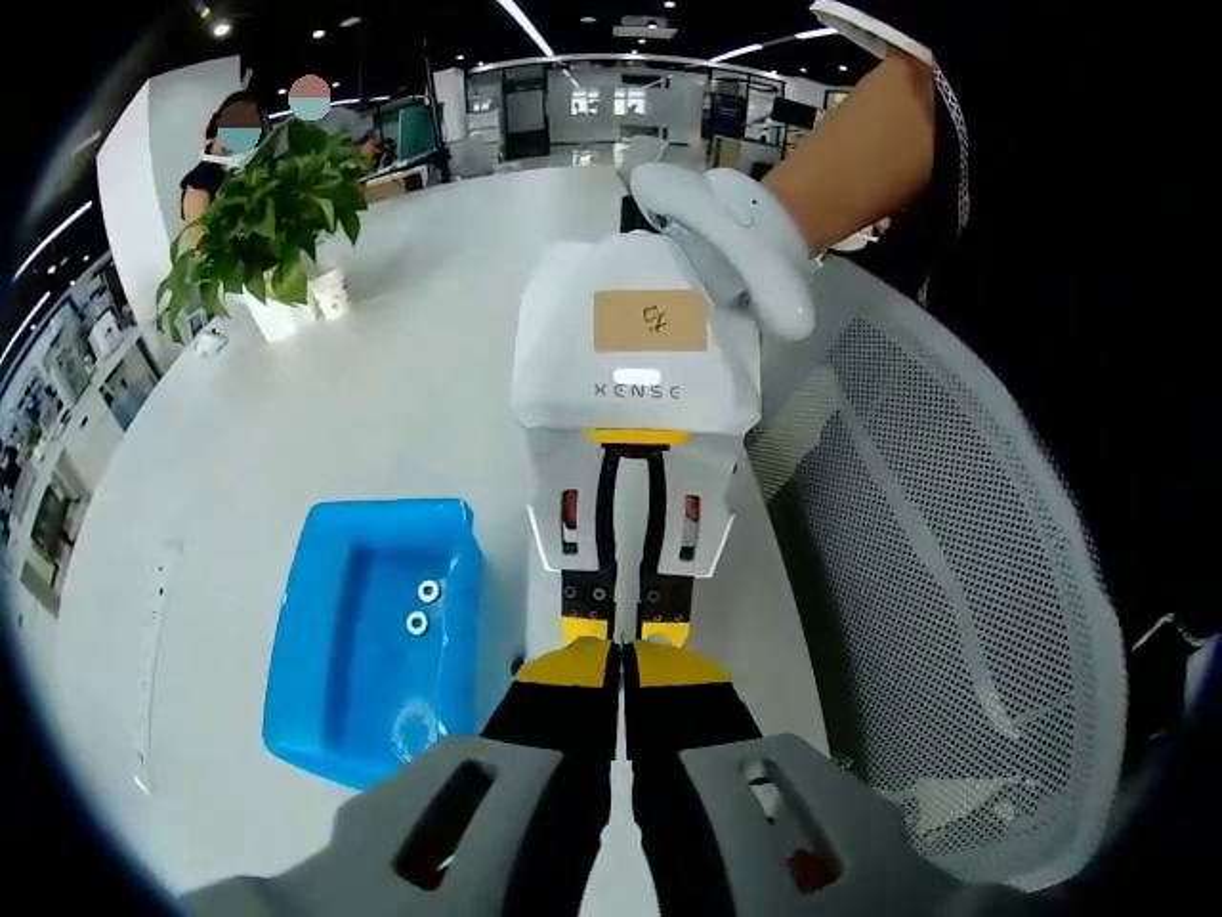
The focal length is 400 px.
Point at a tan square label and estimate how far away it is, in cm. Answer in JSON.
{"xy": [634, 319], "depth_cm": 8.4}
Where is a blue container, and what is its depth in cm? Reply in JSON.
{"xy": [371, 679], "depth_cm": 18.4}
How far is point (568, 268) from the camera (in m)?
0.094
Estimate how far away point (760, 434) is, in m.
0.341
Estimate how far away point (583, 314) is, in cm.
8.7
